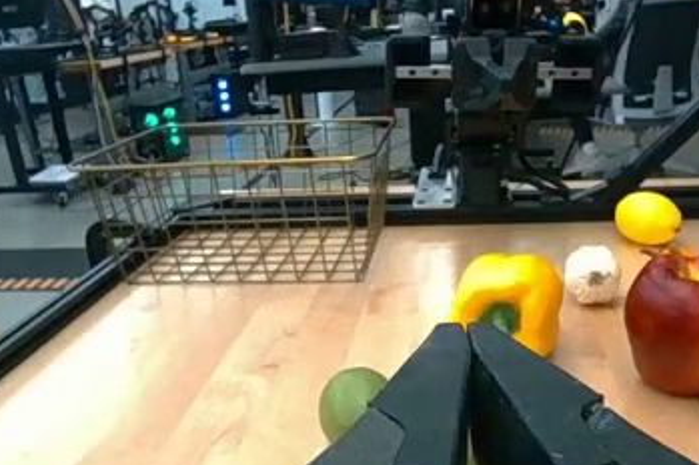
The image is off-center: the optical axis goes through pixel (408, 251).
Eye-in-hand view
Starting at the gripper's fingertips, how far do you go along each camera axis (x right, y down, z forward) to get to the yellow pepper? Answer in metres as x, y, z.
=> (0.058, 0.002, 0.320)
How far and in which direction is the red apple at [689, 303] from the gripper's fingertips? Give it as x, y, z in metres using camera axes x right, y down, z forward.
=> (0.154, 0.011, 0.266)
